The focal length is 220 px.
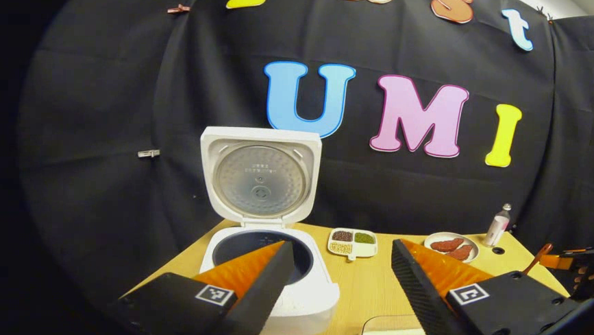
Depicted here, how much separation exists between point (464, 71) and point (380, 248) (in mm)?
782

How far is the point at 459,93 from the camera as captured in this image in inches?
22.65

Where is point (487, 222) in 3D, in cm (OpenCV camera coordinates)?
(80.7, 31.1, 66.4)

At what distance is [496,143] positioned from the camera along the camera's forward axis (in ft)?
1.89

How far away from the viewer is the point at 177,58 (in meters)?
0.75

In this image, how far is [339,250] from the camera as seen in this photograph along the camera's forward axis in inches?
24.49

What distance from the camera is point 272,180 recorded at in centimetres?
46.6

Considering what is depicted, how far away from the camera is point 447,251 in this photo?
0.55 meters

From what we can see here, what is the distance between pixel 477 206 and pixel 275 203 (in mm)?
797

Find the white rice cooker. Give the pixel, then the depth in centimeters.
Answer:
(310, 298), 26.5 centimeters

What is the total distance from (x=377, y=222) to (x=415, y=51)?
0.75 meters

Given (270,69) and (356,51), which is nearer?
(356,51)

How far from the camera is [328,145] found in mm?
763

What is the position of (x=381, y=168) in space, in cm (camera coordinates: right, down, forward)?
(29.7, 0.8, 73.6)

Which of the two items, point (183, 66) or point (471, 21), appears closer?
point (471, 21)

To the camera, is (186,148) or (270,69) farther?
(186,148)

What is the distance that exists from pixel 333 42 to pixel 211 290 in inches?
32.10

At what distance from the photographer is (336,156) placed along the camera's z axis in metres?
0.77
